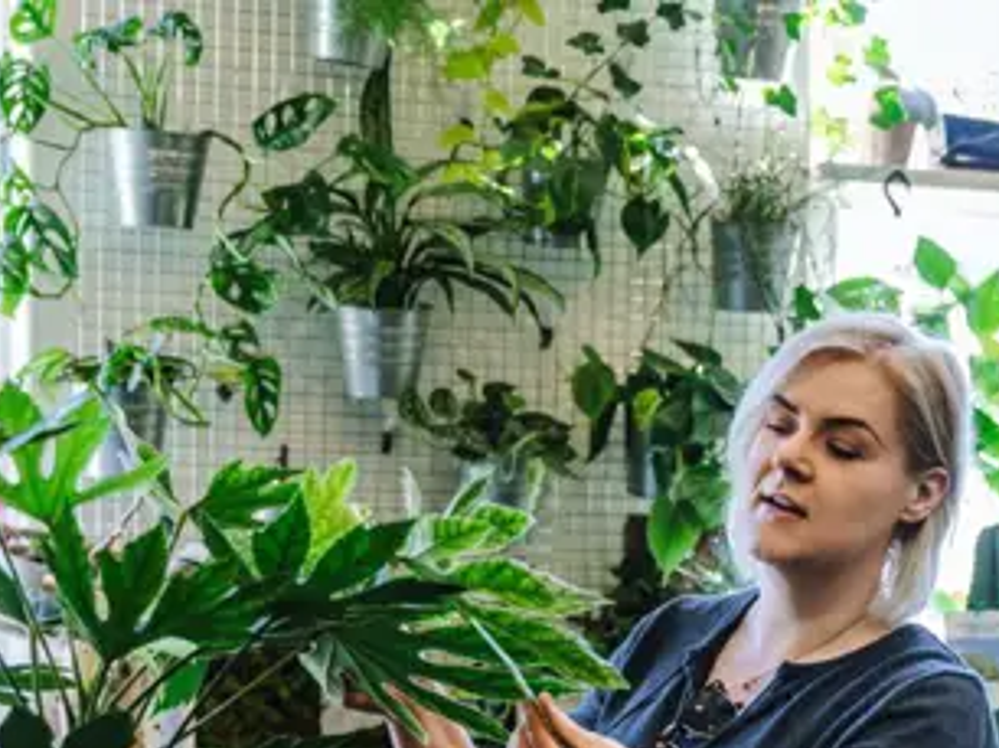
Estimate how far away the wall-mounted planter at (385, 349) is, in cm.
376.6
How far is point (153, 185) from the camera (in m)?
3.646
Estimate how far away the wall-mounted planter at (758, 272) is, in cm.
398.8
